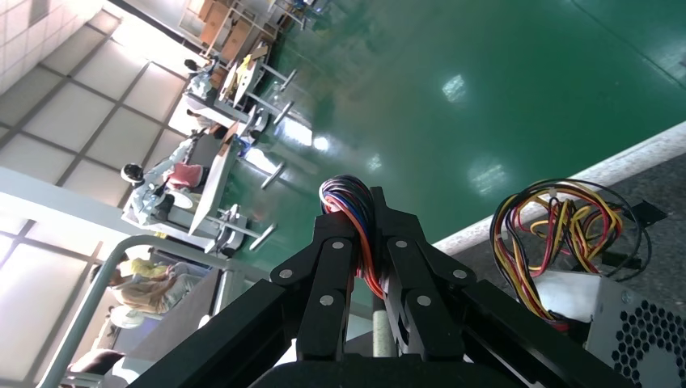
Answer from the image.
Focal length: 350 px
### Camera-wise, point (143, 200) or point (223, 250), which is closer?
Point (143, 200).

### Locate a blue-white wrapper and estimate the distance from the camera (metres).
I can't see the blue-white wrapper here.

### Point to any table.
(658, 174)

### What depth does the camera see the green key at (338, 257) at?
I don't see the green key anywhere in the frame.

